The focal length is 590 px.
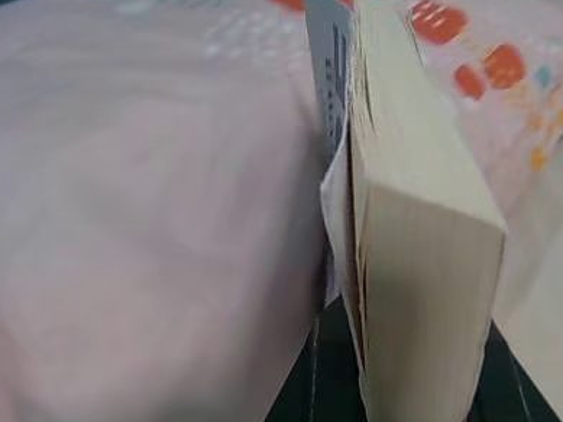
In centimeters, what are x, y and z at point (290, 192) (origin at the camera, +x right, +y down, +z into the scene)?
(0.4, -0.7, 24.1)

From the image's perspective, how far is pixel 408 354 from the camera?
0.07 m

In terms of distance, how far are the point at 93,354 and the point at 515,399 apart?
153 mm

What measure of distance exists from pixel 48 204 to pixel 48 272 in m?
0.03

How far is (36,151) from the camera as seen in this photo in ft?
0.74

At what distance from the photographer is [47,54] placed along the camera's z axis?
0.29m

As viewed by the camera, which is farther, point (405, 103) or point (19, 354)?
point (19, 354)

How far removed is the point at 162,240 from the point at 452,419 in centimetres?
16.1

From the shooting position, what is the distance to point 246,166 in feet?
0.79

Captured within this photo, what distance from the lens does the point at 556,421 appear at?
67mm

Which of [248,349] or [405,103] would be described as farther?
[248,349]

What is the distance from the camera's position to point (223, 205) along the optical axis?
230 millimetres

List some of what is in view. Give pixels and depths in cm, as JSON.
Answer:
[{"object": "paperback book", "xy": [410, 204], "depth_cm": 6.2}]

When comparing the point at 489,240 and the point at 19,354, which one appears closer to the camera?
the point at 489,240

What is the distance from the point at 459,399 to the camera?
67mm

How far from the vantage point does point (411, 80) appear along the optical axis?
0.10 m

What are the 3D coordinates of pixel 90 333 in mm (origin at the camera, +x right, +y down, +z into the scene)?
(-61, 40, 195)
